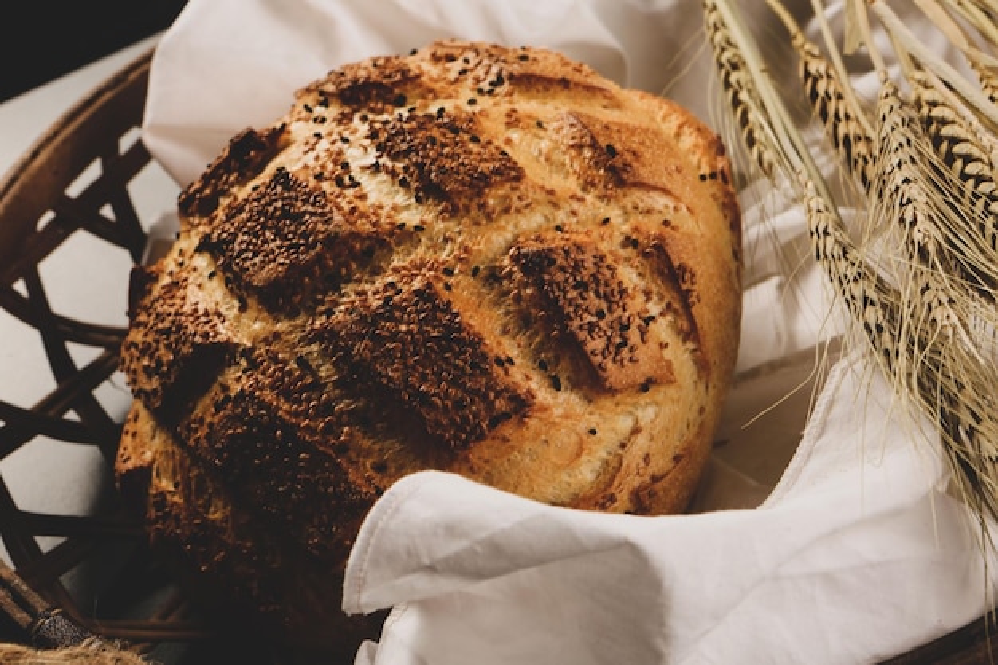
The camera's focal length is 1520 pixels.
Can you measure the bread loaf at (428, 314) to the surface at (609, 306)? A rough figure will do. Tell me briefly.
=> Looks like 6 cm.
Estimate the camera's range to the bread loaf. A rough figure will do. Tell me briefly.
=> Estimated at 47 cm.
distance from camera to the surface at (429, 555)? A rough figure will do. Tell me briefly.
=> Close to 44 cm.
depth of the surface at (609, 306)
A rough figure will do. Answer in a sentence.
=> It's roughly 48 cm from the lens.
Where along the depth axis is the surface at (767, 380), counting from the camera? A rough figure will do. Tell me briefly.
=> 56 cm.
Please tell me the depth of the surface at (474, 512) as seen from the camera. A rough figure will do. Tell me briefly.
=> Around 44 cm.
